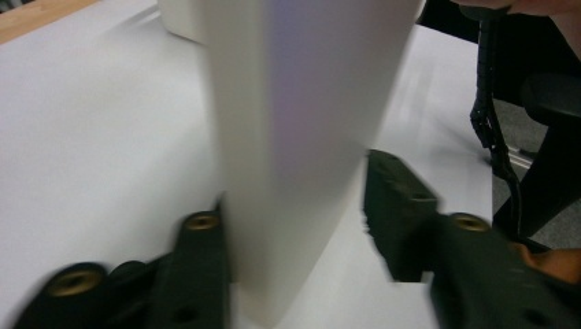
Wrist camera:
Work out how far pixel (195, 135) is from the camera's viewpoint. (Unit: centimetres) 26.4
Tell me: pixel (69, 211) or pixel (14, 82), which is nearer the camera? pixel (69, 211)
Estimate the distance from the camera to pixel (307, 276). (Unit: centimetres) 19.6
